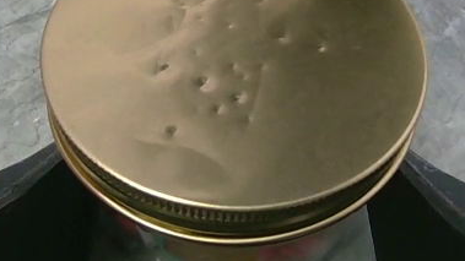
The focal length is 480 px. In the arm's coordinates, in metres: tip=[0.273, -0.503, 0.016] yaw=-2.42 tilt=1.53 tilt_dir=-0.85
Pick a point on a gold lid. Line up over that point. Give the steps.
Gold lid: at (232, 64)
Going straight down, the gripper lands at: (238, 139)
Offset right in the picture ≈ -0.005 m
Offset up in the picture ≈ -0.014 m (as if seen from straight overhead; perspective puts the point's pixel above the landing spot)
Picture right, in the arm's axes = (cos(yaw), sin(yaw)) = (cos(-2.42), sin(-2.42)) = (-0.751, -0.661)
Picture up, in the arm's axes = (-sin(yaw), cos(yaw)) = (0.661, -0.751)
Move = offset right * picture right + offset up * picture up = -0.005 * (-0.751, -0.661) + (-0.014) * (0.661, -0.751) = (-0.005, 0.014) m
New position = tip + move = (0.273, -0.503) + (-0.005, 0.014) = (0.268, -0.489) m
Length of the move = sqrt((-0.005)^2 + 0.014^2) = 0.015 m
Lined up to begin with (within 0.02 m)? 0.015 < 0.02, so yes
